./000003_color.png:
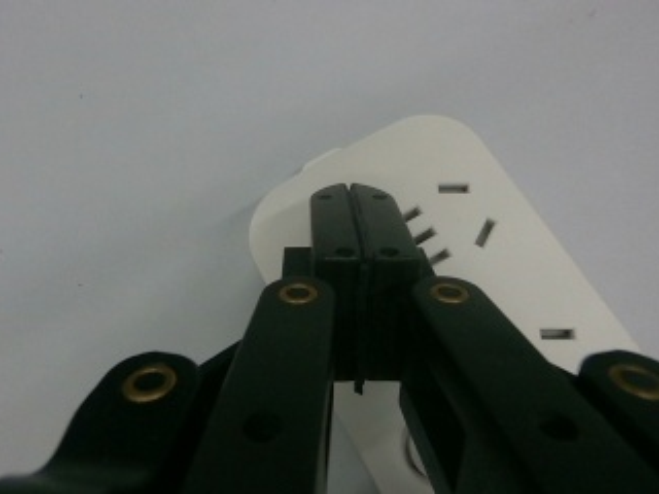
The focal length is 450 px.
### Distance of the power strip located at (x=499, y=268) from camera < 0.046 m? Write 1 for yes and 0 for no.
0

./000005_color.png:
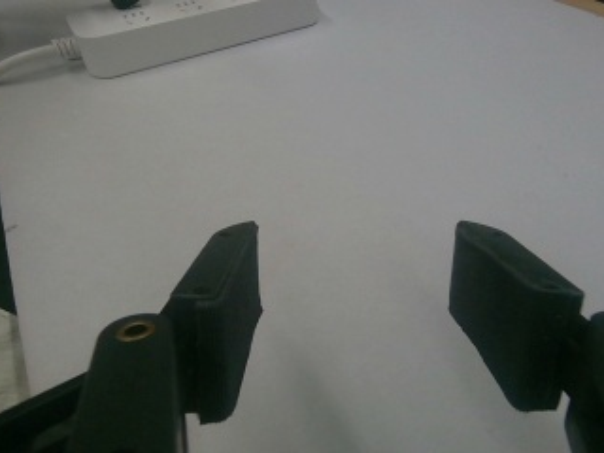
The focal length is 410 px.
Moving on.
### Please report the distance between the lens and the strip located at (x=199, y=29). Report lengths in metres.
0.324 m

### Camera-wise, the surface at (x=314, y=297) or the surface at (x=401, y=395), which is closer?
the surface at (x=401, y=395)

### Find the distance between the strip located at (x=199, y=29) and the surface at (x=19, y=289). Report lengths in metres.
0.236 m

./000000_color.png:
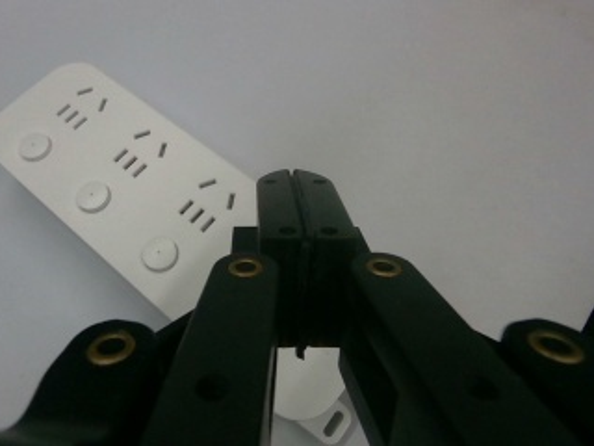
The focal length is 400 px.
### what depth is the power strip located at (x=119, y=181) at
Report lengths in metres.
0.175 m

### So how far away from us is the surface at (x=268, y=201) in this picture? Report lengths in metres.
0.100 m

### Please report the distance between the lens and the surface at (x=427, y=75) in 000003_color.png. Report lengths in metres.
0.161 m

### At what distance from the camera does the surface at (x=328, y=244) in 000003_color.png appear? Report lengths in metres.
0.084 m

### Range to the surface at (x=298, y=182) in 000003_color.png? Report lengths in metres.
0.115 m

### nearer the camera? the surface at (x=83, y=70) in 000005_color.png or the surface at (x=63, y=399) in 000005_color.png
the surface at (x=63, y=399) in 000005_color.png

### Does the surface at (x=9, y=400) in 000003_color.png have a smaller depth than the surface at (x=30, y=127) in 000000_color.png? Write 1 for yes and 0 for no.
1

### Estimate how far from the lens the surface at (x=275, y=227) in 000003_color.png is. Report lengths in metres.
0.112 m

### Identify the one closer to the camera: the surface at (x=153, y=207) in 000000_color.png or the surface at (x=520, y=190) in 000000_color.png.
the surface at (x=153, y=207) in 000000_color.png

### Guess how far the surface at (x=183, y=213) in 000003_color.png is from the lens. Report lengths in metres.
0.147 m

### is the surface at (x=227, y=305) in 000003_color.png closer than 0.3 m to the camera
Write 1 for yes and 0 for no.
1

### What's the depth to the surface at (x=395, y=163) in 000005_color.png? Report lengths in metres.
0.236 m

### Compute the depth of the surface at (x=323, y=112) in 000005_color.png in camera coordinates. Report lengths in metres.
0.275 m

